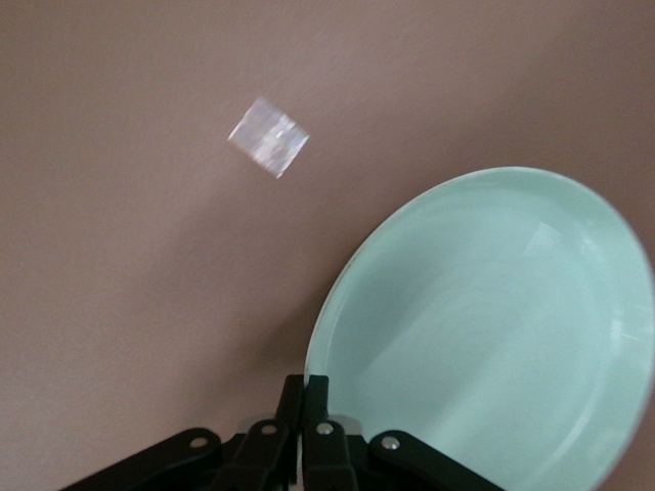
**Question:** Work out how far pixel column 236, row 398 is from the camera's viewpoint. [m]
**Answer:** Seen from the camera, pixel column 236, row 398 lies at a depth of 0.205 m.

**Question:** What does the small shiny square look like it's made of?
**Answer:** It looks like clear plastic.

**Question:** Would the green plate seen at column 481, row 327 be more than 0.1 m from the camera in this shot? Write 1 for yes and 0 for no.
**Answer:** 1

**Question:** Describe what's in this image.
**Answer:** A black gripper is at the edge of a pale mint-green plate on a plain brownish surface, with a small clear, shiny square piece lying nearby.

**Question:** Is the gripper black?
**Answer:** Yes, its jaws are black.

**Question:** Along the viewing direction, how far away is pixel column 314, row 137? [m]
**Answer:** The range from the camera to pixel column 314, row 137 is 0.182 m.

